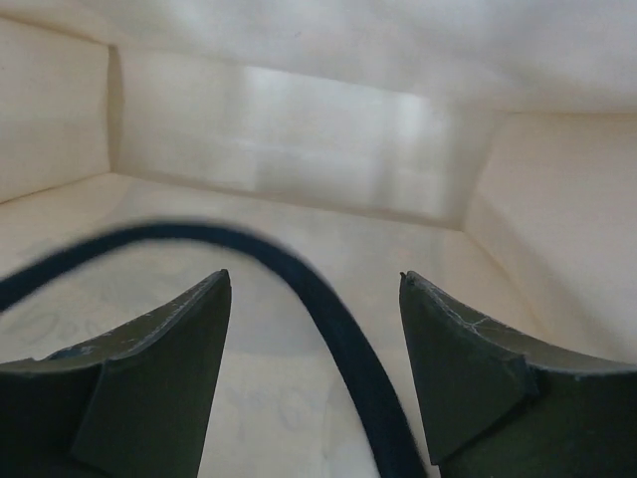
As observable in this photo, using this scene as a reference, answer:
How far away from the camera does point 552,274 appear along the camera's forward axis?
0.954 ft

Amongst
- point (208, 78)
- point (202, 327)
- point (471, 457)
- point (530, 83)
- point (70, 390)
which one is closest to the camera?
point (70, 390)

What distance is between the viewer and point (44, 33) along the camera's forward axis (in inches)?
11.91

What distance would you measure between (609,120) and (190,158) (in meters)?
0.308

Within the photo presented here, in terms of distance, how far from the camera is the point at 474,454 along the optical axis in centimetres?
8.2

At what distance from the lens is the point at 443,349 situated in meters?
0.100

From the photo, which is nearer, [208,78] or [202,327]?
[202,327]

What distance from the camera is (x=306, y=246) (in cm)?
30.8

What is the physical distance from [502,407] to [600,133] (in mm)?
283

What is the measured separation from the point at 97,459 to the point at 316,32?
289 millimetres

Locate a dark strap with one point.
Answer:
[338,339]

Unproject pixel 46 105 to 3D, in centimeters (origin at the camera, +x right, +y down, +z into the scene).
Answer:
(-22.1, -11.0, 31.2)

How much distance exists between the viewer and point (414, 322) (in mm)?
130

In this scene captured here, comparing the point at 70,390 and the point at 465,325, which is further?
the point at 465,325

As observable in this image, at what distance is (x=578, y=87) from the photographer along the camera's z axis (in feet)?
0.883

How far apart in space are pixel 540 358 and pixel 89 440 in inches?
3.10

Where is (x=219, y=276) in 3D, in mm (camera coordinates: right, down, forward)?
(-35, 13, 137)

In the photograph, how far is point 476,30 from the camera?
0.886ft
